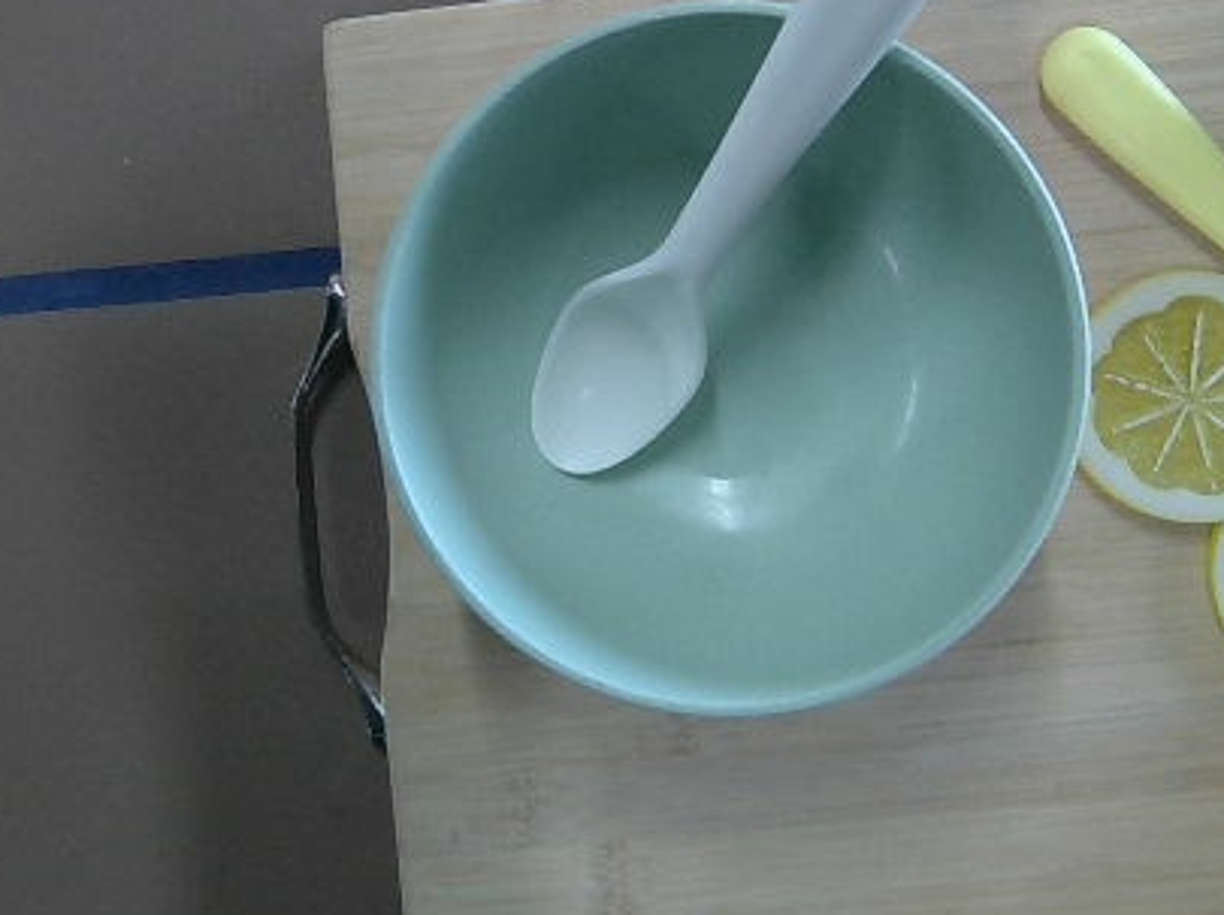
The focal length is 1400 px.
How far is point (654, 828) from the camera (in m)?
0.33
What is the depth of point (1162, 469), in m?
0.32
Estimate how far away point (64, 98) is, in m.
0.36
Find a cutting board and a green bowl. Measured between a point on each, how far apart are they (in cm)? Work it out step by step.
Cutting board: at (1044, 792), depth ≈ 32.6 cm
Green bowl: at (862, 475), depth ≈ 29.9 cm
Gap across the image ≈ 9.1 cm
Depth gap = 32.6 - 29.9 = 2.7 cm
Straight-line distance = sqrt(gap across the image^2 + depth gap^2) = sqrt(9.1^2 + 2.7^2) = 9.5 cm
